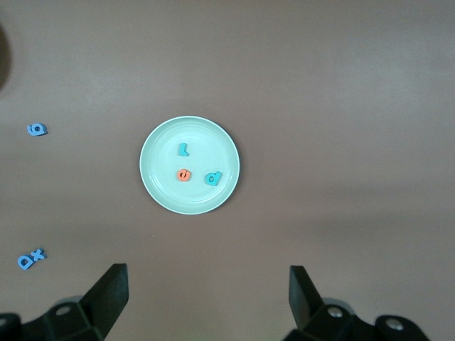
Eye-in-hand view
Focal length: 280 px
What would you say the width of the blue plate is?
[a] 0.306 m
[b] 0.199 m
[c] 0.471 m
[b] 0.199 m
